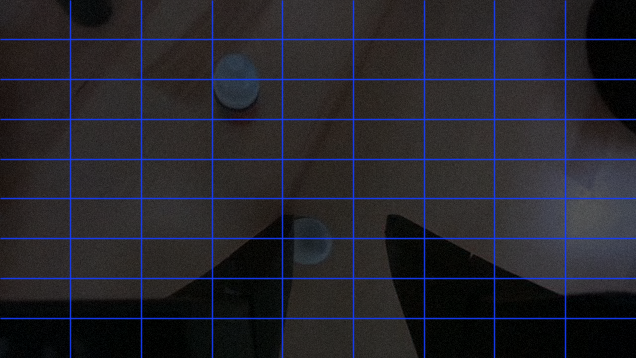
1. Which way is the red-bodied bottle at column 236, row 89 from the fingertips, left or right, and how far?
1.6 inches to the left
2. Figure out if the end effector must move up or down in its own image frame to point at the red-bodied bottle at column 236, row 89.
Up
